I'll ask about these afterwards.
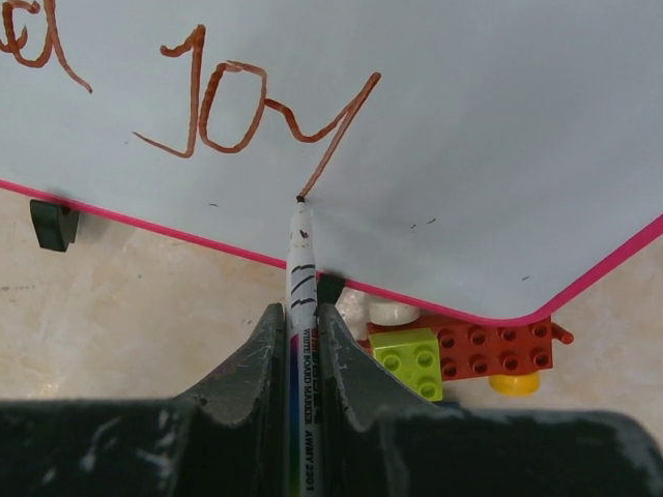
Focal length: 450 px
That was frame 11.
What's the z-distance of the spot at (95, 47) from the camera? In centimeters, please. Around 14.5 cm.
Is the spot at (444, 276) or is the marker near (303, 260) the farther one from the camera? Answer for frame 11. The spot at (444, 276) sits farther back.
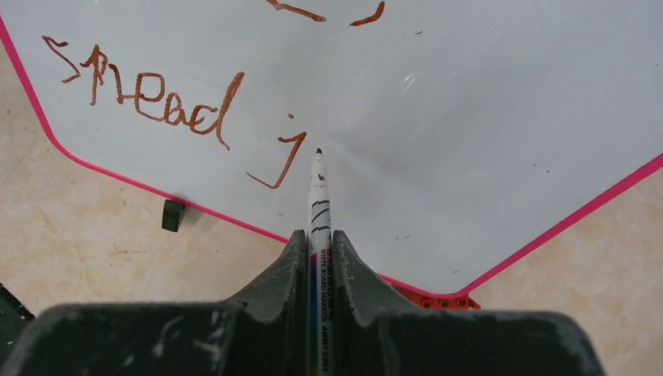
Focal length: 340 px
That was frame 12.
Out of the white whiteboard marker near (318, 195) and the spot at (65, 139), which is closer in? The white whiteboard marker near (318, 195) is nearer the lens.
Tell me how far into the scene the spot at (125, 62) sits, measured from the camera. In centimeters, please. The depth is 18.8 cm.
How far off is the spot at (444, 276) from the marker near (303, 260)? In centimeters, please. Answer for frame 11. Around 8.3 cm.
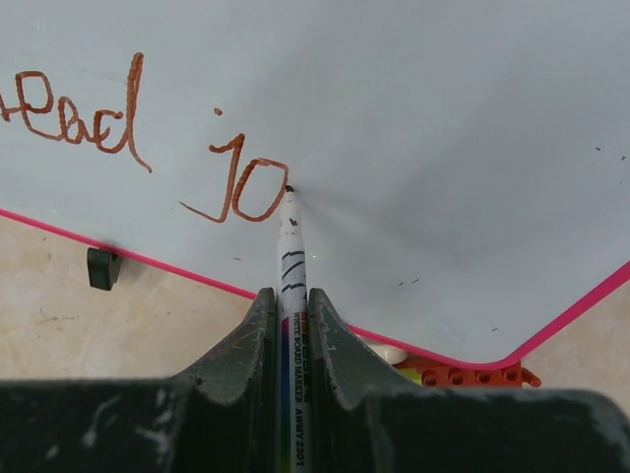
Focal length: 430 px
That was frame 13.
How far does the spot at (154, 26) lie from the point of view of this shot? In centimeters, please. Depth: 14.5 cm.
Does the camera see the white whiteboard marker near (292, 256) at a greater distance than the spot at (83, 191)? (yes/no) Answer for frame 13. no
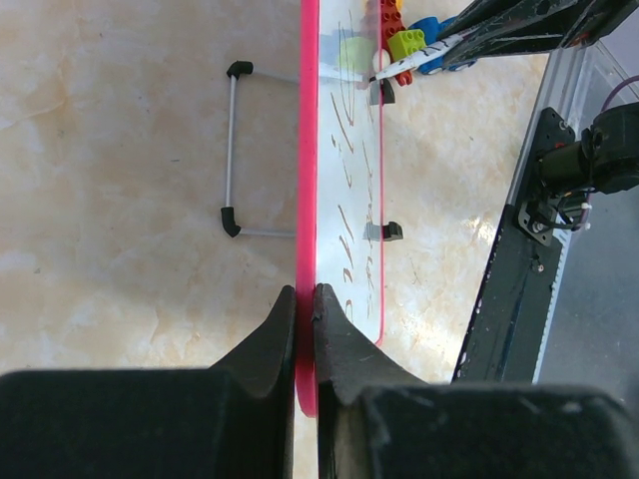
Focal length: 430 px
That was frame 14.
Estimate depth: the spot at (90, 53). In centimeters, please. I'd estimate 32.4 cm.
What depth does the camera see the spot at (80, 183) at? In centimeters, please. Close to 31.0 cm.
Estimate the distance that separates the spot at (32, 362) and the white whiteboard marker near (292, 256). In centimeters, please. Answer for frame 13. Straight line: 25.2 cm.
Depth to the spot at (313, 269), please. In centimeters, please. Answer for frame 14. About 13.8 cm from the camera.
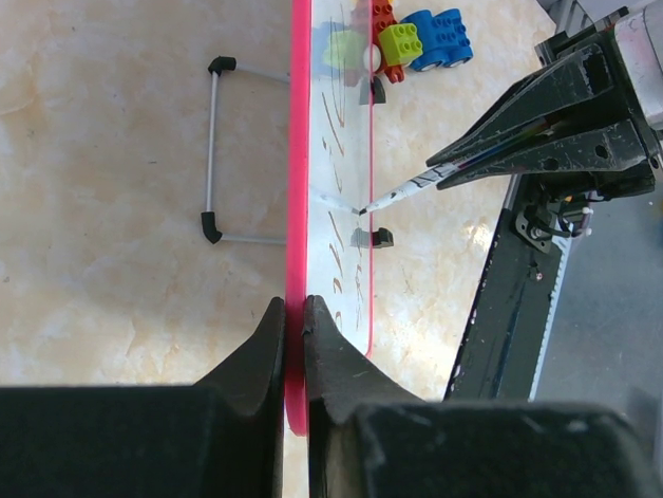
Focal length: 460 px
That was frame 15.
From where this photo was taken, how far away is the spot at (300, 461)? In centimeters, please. 8.7 cm or so.
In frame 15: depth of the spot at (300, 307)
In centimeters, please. I'd say 12.9 cm.
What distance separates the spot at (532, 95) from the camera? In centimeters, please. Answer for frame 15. Maybe 24.2 cm.
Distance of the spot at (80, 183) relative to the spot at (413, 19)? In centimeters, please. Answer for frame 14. My estimate is 41.2 cm.
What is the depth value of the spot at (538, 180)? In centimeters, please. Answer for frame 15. About 59.3 cm.
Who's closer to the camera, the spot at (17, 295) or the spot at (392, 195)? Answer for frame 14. The spot at (17, 295) sits closer.
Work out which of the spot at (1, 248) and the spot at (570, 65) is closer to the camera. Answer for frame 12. It looks like the spot at (570, 65) is nearer.
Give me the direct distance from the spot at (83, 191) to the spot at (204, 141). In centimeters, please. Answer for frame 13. My estimate is 9.2 cm.
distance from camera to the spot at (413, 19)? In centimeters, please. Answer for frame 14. It's about 51.0 cm away.
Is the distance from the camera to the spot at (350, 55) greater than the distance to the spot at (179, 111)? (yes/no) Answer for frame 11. no
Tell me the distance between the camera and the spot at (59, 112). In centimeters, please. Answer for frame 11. Depth: 17.3 cm.
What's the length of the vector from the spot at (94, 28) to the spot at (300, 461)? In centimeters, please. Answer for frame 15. Around 35.8 cm.
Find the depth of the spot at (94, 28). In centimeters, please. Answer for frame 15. Approximately 32.6 cm.
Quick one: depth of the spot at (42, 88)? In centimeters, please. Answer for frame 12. Close to 21.8 cm.
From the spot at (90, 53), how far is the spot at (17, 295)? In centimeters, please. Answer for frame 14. Around 18.8 cm.
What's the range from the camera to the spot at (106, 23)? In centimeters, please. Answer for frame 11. 13.7 cm from the camera.
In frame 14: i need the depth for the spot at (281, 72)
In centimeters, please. It's about 40.8 cm away.
